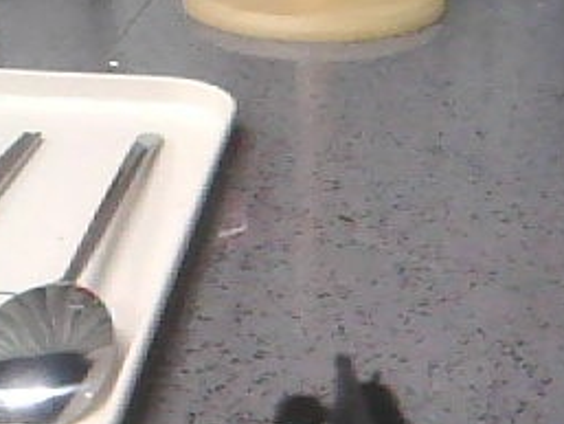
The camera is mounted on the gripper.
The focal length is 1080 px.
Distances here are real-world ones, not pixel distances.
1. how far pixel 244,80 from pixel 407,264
The distance is about 18.6 centimetres.
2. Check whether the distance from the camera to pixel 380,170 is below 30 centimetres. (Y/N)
N.
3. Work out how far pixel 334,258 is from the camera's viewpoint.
Somewhere near 34.3 centimetres.
